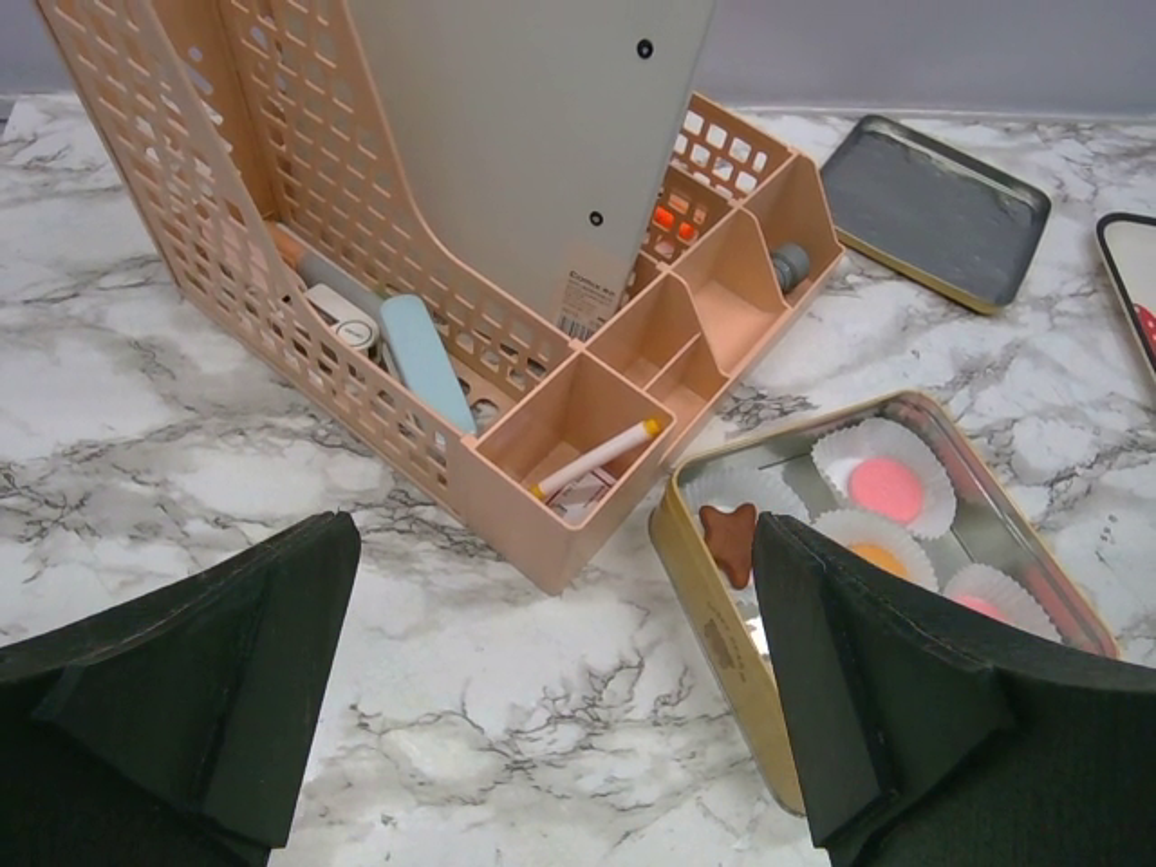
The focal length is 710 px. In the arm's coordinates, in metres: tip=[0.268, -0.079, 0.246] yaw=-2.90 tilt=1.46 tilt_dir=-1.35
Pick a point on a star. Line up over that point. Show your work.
Star: pixel (728, 537)
Spot straight below the gripper: (502, 745)
Error right in the picture ≈ 0.120 m
Error up in the picture ≈ 0.110 m
Picture right, in the arm's axes = (cos(yaw), sin(yaw)) = (cos(-2.90), sin(-2.90)) = (-0.971, -0.239)
Picture up, in the arm's axes = (-sin(yaw), cos(yaw)) = (0.239, -0.971)
Move = error right · picture right + error up · picture up = 0.120 · (-0.971, -0.239) + 0.110 · (0.239, -0.971) = (-0.090, -0.135) m
New position = tip + move = (0.268, -0.079) + (-0.090, -0.135) = (0.178, -0.214) m
Distance to move = √((-0.090)² + (-0.135)²) = 0.162 m
Lined up to begin with (within 0.02 m)? 0.162 ≥ 0.02, so no
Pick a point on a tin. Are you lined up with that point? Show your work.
Tin: pixel (723, 633)
Spot straight below the gripper: (502, 745)
Error right in the picture ≈ 0.105 m
Error up in the picture ≈ 0.048 m
Picture right, in the arm's axes = (cos(yaw), sin(yaw)) = (cos(-2.90), sin(-2.90)) = (-0.971, -0.239)
Picture up, in the arm's axes = (-sin(yaw), cos(yaw)) = (0.239, -0.971)
Move = error right · picture right + error up · picture up = 0.105 · (-0.971, -0.239) + 0.048 · (0.239, -0.971) = (-0.090, -0.072) m
New position = tip + move = (0.268, -0.079) + (-0.090, -0.072) = (0.178, -0.151) m
Distance to move = √((-0.090)² + (-0.072)²) = 0.115 m
Lined up (within 0.02 m)? 0.115 ≥ 0.02, so no
